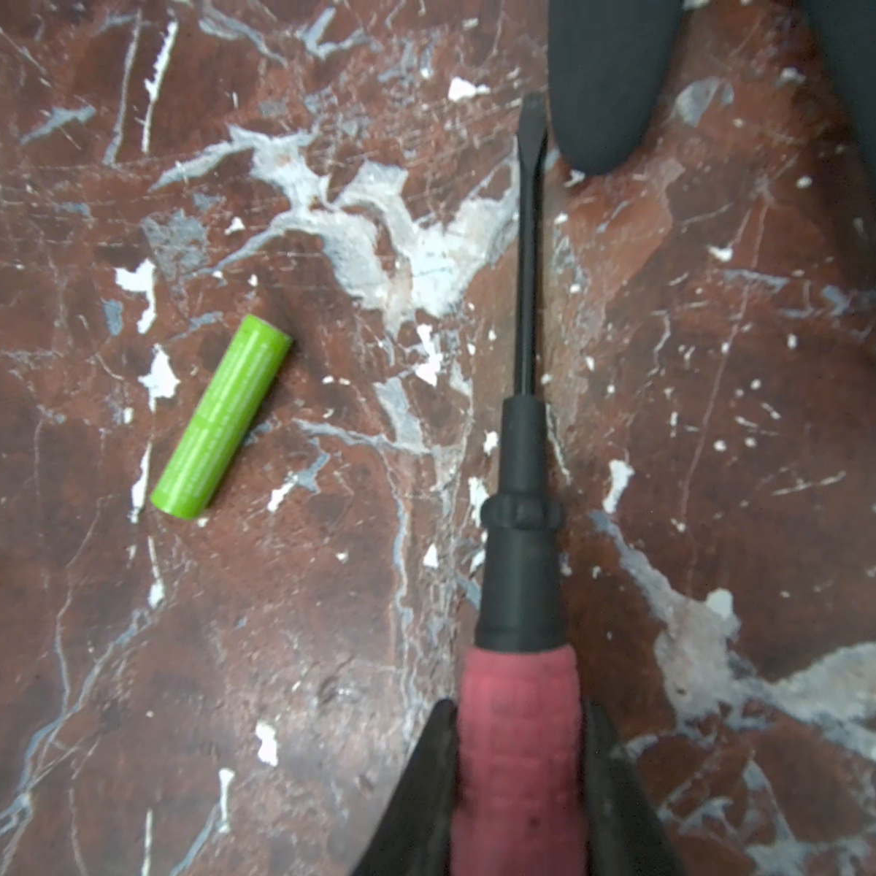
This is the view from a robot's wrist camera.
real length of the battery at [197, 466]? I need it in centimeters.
Approximately 4.3 cm.
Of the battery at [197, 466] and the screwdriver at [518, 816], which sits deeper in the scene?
The battery.
